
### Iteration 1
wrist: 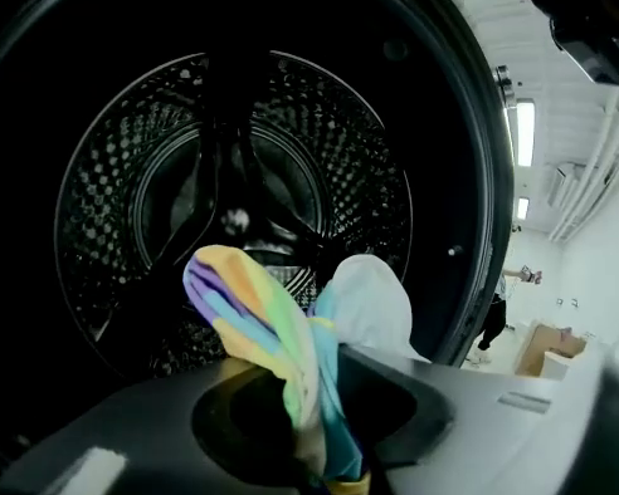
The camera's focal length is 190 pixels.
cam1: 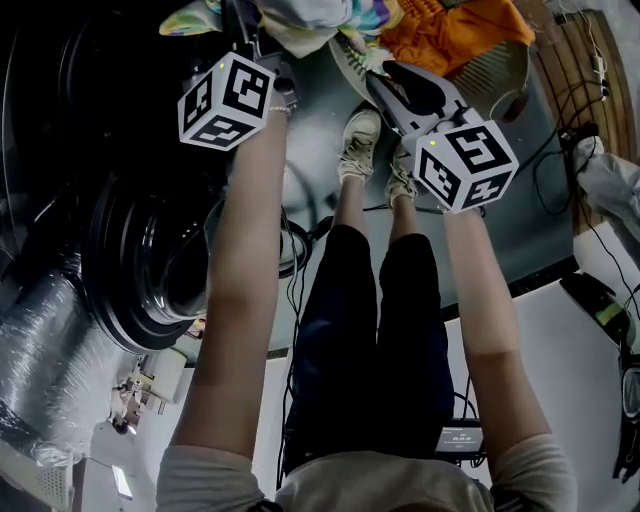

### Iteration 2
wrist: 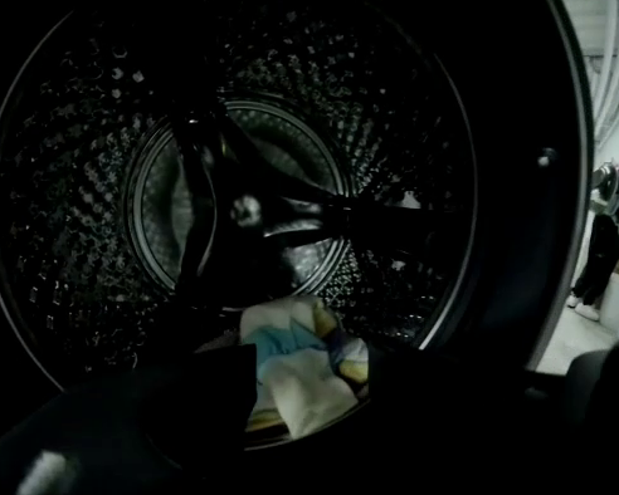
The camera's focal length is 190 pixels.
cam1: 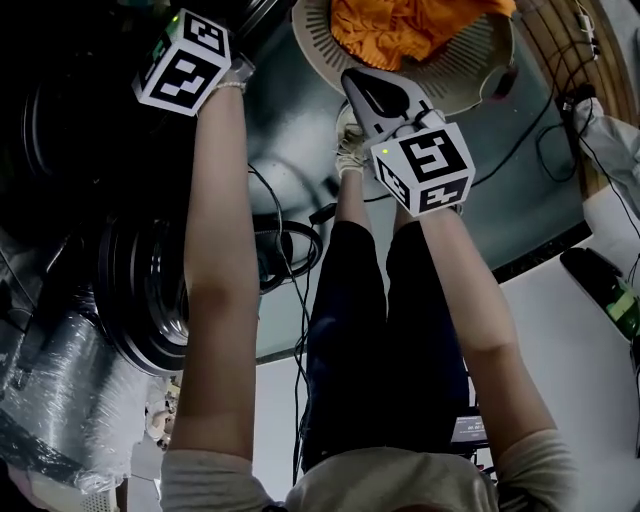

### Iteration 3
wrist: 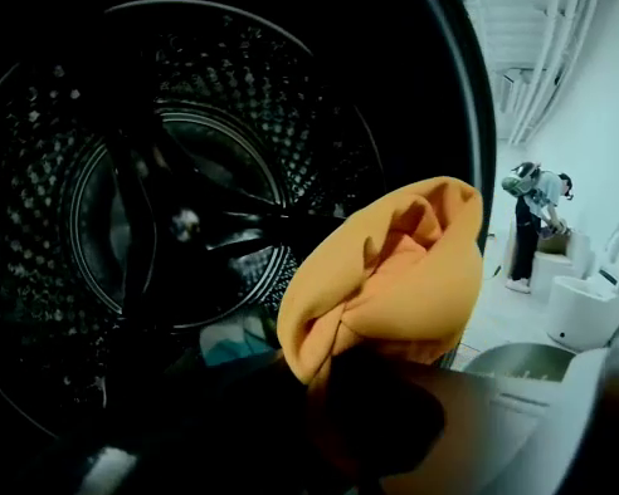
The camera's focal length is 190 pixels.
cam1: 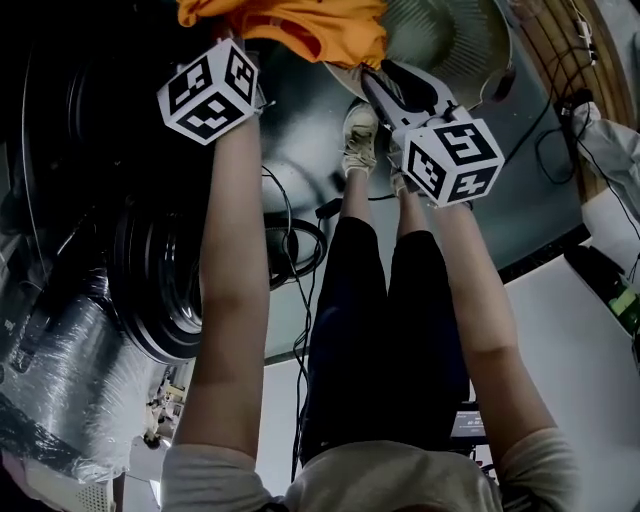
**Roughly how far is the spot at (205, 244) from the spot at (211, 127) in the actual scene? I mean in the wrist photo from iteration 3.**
That's roughly 26.8 cm.

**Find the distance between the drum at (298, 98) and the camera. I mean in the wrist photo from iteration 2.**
Around 34.8 cm.

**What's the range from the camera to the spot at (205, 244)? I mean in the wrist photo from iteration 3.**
Approximately 42.0 cm.

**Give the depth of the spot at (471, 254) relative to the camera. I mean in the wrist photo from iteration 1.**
That's 15.1 cm.

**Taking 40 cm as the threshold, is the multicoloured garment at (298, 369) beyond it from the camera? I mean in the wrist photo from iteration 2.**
nope

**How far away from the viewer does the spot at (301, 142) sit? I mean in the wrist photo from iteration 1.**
The spot at (301, 142) sits about 47.5 cm away.

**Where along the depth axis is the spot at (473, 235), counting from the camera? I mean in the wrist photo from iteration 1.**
I'd say 14.5 cm.

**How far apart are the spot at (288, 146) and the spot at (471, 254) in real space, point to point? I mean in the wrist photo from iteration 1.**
It comes to 48.1 cm.

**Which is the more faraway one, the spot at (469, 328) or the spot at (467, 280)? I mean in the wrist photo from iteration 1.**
the spot at (469, 328)

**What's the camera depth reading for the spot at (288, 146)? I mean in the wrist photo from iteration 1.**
The camera is 48.0 cm from the spot at (288, 146).

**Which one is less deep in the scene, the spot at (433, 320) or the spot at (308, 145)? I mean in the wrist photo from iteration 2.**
I'd say the spot at (433, 320).

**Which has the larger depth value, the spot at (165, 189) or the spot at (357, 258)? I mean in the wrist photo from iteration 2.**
The spot at (357, 258) is farther.

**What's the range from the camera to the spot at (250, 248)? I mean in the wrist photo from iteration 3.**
Somewhere near 49.7 cm.

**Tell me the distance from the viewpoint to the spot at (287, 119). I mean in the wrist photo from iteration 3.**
Its depth is about 31.9 cm.

